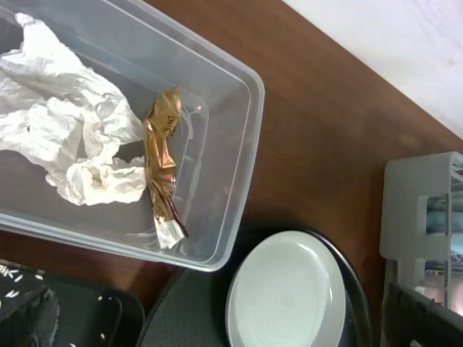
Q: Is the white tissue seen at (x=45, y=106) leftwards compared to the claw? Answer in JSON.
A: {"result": true}
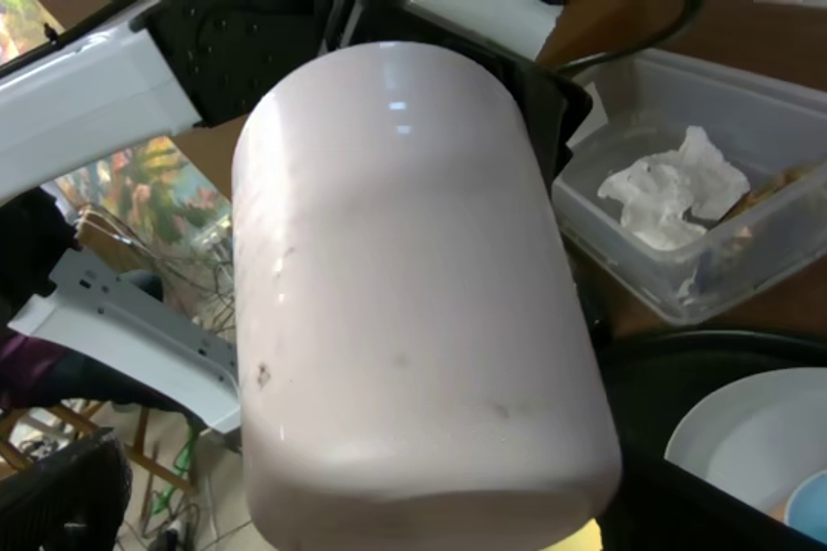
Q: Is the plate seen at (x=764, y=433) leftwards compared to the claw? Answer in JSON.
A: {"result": false}
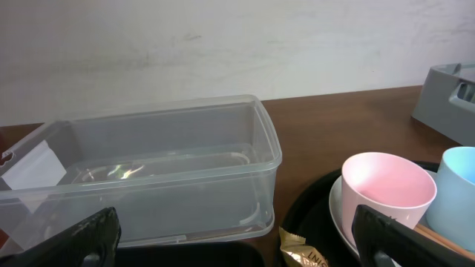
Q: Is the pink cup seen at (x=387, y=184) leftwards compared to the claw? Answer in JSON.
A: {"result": false}
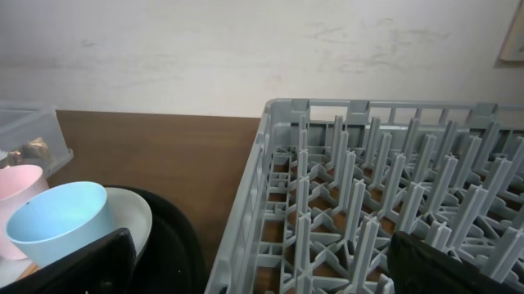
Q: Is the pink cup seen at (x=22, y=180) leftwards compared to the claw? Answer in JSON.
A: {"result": true}
